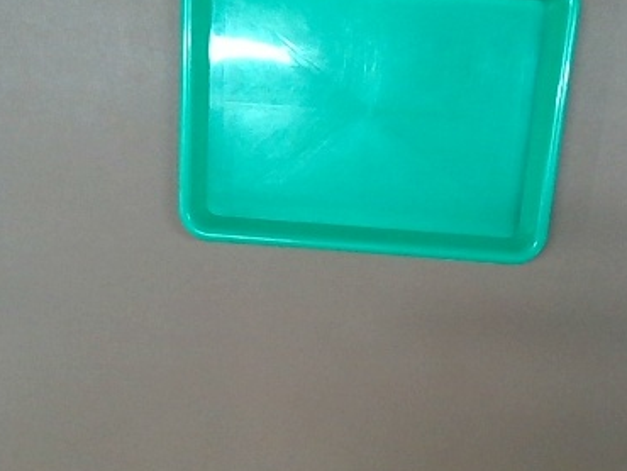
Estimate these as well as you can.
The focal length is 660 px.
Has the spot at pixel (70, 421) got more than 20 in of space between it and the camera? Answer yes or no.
yes
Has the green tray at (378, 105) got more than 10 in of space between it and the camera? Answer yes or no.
yes
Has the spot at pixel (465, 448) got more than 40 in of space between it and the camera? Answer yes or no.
no
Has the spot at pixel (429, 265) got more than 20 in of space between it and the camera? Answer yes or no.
yes
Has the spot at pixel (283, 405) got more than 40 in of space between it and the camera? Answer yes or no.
no
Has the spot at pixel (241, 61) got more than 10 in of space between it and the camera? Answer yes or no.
yes
